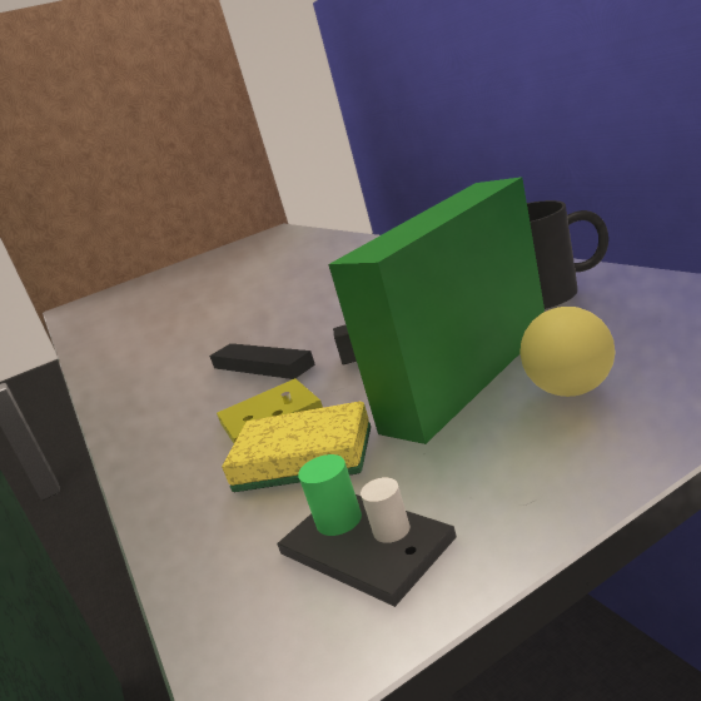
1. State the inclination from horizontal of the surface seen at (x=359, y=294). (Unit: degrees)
~90°
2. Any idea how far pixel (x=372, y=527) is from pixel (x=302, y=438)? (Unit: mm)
~123 mm
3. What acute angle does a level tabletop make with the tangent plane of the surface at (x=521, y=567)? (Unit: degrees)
~0°
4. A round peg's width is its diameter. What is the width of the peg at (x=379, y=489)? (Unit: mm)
~22 mm
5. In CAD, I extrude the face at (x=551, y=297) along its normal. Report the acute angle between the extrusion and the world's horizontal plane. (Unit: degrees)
~0°
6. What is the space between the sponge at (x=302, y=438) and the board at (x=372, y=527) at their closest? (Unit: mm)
~26 mm
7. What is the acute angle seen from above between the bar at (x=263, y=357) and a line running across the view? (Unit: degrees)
~41°
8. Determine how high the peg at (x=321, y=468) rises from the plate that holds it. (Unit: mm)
~39 mm
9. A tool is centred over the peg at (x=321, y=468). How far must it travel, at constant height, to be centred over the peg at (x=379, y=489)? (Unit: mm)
~39 mm
